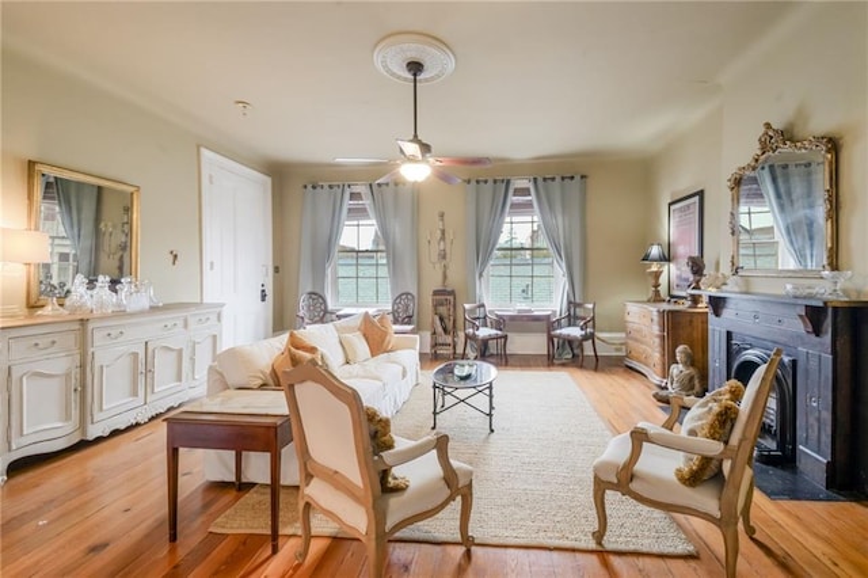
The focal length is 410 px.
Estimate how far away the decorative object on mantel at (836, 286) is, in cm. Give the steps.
Endpoints: (821, 276), (852, 276)
True span ≈ 17.6 cm
Apparent span = 852 - 821 = 31 px
Distance from the camera = focal length * true span / apparent span = 410 * 17.6 / 31 = 232.8 cm
